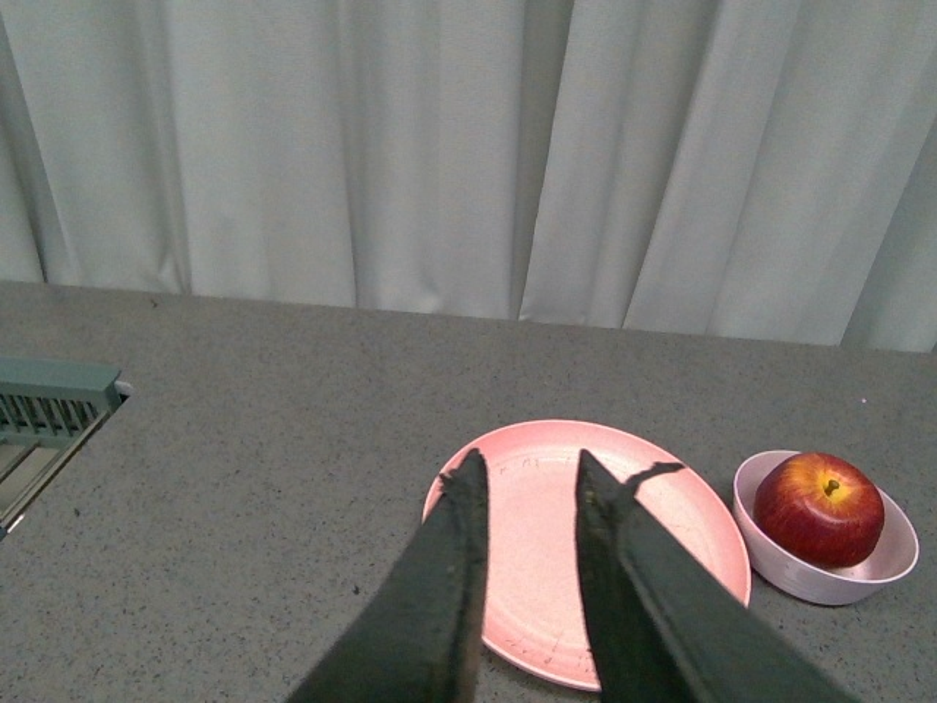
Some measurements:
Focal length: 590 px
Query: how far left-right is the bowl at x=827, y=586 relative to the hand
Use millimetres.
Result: 230 millimetres right
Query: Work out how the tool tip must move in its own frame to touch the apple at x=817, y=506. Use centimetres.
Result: 22.9 centimetres right, 21.7 centimetres down, 21.4 centimetres forward
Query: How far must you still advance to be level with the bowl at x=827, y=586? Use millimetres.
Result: 179 millimetres
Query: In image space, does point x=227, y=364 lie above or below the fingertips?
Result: above
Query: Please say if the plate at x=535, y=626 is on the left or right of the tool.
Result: right
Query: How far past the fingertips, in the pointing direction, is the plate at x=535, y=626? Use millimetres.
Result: 162 millimetres
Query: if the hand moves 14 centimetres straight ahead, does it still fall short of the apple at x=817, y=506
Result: yes
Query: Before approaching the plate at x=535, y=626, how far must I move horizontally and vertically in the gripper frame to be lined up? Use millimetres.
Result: 34 millimetres right, 271 millimetres down
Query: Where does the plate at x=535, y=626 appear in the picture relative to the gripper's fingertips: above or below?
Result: below
